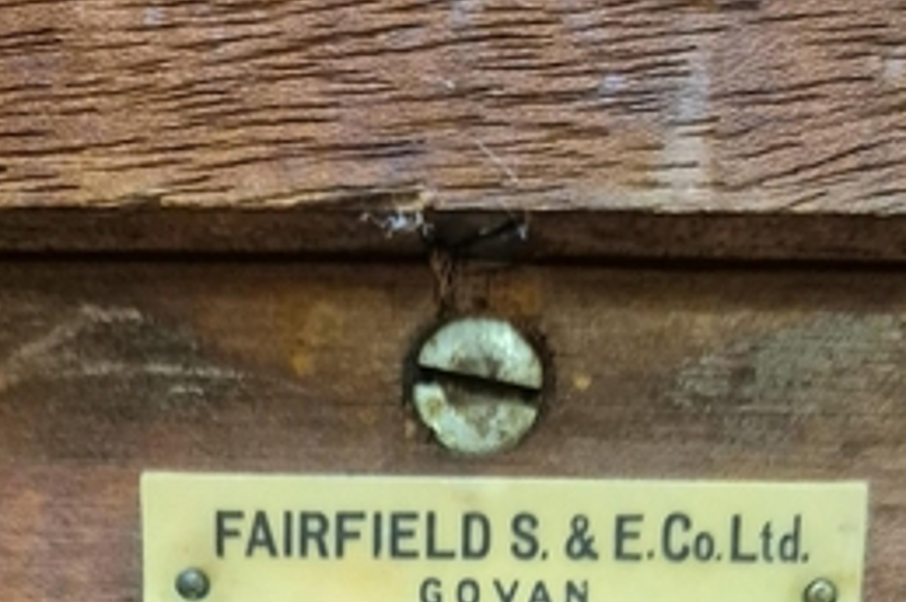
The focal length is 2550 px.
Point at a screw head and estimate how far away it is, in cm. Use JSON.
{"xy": [477, 386], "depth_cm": 17.5}
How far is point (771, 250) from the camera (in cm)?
17.1
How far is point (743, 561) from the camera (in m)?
0.177
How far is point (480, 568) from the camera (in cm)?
17.7
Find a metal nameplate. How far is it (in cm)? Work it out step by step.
Location: (501, 586)
Endpoints: (145, 579), (858, 586)
Size in the image = sqrt((858 - 145)^2 + (586 - 579)^2) = 713 px
Actual size ≈ 5.0 cm
Depth = focal length * actual size / size in the image = 2550 * 5.0 / 713 = 17.9 cm
